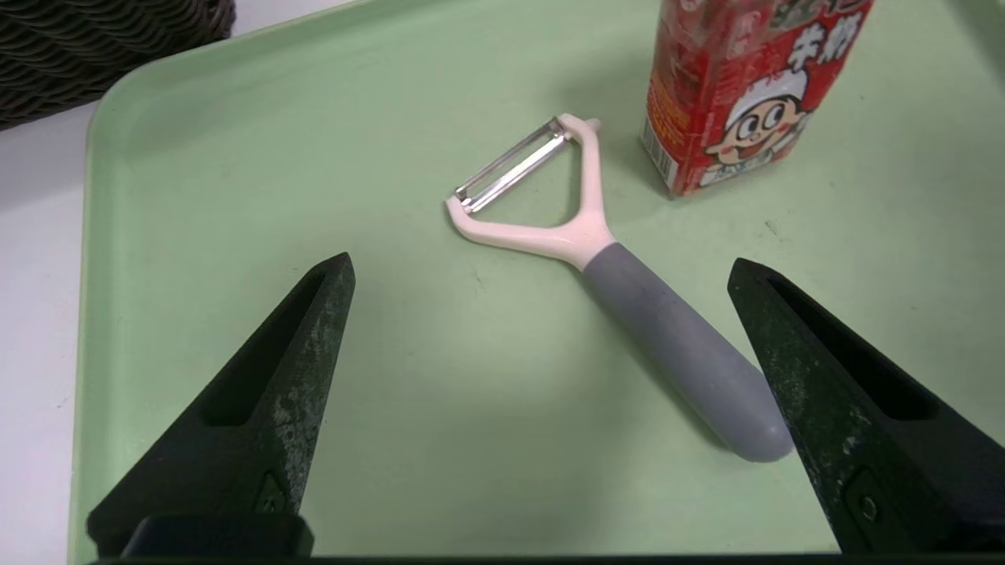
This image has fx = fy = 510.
[INFO] estimated width of the grey handle at (707, 369): 2.3 cm
[INFO] the red drink carton at (748, 61) observed depth: 13.7 cm
[INFO] est. length of the grey handle at (707, 369): 8.5 cm
